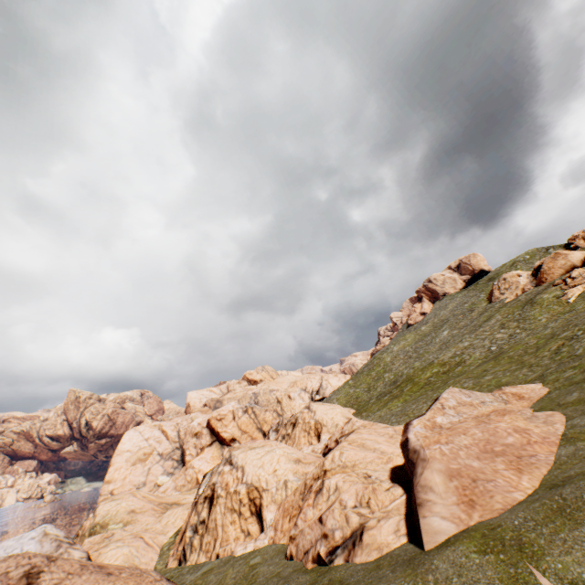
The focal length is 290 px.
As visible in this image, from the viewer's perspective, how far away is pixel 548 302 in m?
47.3

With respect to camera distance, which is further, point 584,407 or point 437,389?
point 437,389

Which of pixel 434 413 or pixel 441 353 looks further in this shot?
pixel 441 353

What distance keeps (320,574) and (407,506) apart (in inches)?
143

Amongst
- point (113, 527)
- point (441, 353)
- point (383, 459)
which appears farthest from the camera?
point (441, 353)

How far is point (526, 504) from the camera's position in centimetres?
646

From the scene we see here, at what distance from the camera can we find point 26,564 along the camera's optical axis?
1078 cm

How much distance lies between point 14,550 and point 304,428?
26.2 metres

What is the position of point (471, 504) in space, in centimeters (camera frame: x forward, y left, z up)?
(770, -471, -557)

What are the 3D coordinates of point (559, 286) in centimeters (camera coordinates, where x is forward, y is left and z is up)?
(5025, -4593, 102)

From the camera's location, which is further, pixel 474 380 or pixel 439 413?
pixel 474 380

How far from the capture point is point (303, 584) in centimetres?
923

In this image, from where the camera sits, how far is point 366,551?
8.98 m

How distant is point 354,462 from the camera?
16172 millimetres

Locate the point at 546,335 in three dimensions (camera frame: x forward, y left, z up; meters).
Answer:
(32.34, -28.05, -4.70)

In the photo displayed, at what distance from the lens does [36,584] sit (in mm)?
10352

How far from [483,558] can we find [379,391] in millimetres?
64385

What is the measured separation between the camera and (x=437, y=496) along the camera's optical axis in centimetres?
839

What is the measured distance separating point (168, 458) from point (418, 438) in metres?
81.8

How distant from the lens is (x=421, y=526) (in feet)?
25.2

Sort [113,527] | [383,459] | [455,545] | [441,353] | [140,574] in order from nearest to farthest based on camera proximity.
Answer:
[455,545]
[140,574]
[383,459]
[113,527]
[441,353]

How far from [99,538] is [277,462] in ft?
60.8

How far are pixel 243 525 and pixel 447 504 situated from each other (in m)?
16.2
